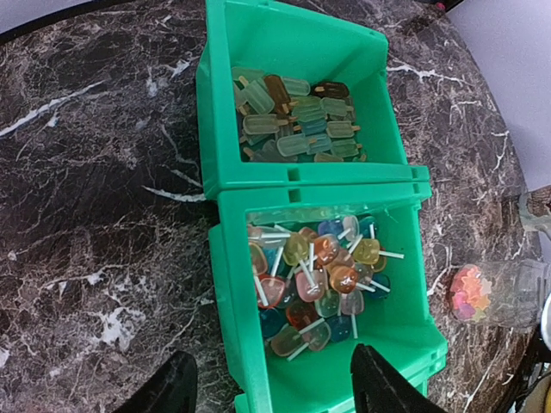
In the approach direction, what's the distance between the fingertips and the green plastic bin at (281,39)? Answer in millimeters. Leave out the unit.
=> 153
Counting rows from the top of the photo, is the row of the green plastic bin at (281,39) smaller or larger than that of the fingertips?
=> smaller
